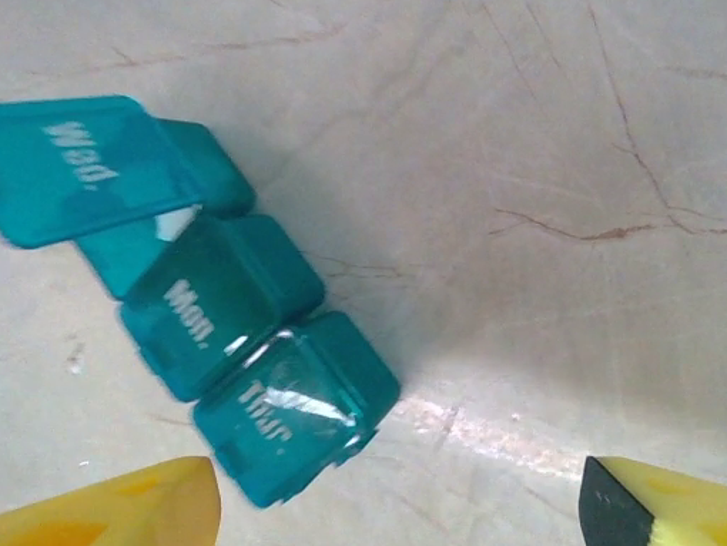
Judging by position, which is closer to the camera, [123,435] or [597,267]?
[597,267]

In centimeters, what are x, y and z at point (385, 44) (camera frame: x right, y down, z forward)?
(0.5, -4.8, 11.8)

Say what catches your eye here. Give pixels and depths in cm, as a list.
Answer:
- containers (227, 294): 11.8 cm

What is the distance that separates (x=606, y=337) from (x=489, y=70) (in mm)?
58

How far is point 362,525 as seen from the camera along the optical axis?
14.2 cm

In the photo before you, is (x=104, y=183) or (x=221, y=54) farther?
(x=221, y=54)

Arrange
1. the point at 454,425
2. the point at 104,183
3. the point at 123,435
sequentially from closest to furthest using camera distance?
the point at 104,183 < the point at 454,425 < the point at 123,435

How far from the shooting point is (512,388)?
0.393ft

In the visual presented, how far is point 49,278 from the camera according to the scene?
0.175 m

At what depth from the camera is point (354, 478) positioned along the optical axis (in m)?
0.141

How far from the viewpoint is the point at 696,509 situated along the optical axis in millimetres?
68

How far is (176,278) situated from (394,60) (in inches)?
2.59

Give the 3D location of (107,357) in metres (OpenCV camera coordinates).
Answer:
(-0.076, 0.025, 0.171)

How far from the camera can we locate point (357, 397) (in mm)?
113

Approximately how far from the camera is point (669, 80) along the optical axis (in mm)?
97

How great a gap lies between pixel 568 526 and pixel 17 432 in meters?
0.179

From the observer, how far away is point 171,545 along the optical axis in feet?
0.251

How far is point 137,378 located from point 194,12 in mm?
102
